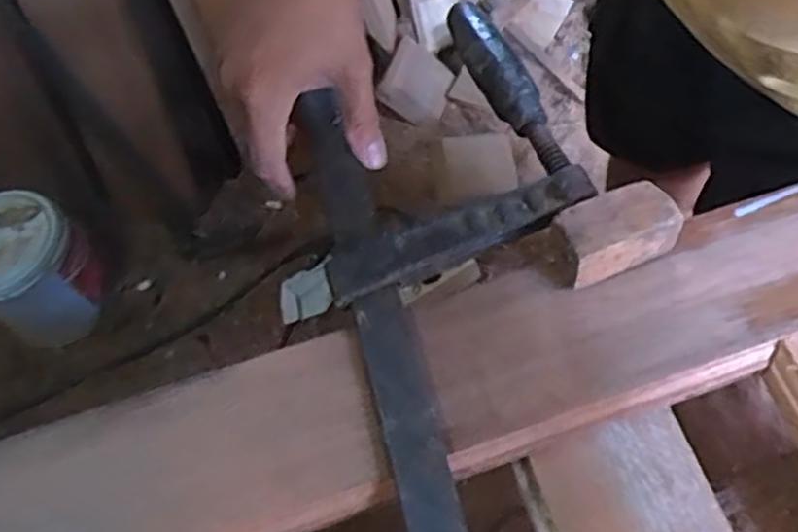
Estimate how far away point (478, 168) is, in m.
1.356
